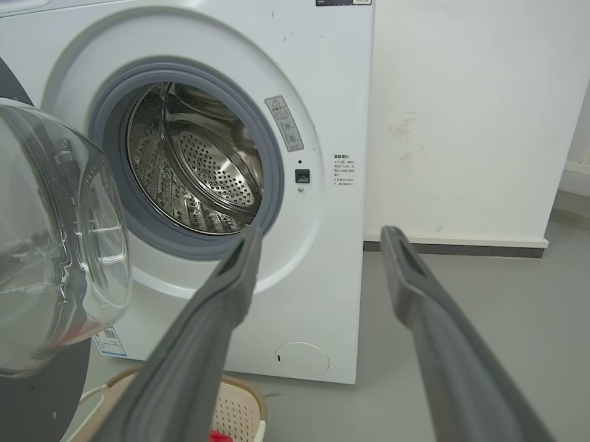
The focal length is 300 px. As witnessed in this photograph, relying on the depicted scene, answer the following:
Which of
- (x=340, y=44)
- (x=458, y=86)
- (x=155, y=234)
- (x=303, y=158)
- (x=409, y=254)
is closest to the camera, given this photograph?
(x=409, y=254)

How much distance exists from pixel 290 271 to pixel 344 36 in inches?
14.28

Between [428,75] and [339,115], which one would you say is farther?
[428,75]

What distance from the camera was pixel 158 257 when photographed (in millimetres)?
599

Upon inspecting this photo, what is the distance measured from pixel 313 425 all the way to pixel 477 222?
0.85 meters

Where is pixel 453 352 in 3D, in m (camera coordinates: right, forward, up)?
(0.036, 0.066, -0.030)

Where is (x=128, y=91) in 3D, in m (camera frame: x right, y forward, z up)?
(-0.254, 0.472, 0.199)

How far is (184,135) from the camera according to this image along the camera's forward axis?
2.788ft

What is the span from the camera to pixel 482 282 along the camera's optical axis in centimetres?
95.1

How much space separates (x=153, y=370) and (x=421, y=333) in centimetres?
6.3

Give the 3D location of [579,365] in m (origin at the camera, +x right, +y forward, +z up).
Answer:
(0.671, 0.650, -0.344)

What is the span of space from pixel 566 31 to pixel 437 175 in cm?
52.8

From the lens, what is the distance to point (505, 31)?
2.601 feet

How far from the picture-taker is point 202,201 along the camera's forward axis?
2.780 ft

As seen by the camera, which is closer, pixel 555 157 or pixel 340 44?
pixel 340 44

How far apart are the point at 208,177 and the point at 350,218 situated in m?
0.54

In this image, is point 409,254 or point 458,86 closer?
point 409,254

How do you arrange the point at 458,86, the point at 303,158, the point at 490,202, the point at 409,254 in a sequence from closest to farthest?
the point at 409,254 < the point at 303,158 < the point at 458,86 < the point at 490,202

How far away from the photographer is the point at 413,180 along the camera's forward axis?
3.321 feet

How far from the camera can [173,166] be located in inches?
32.95

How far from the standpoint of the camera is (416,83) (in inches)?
35.07

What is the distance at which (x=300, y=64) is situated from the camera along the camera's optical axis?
1.268 ft

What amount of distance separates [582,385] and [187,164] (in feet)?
3.63
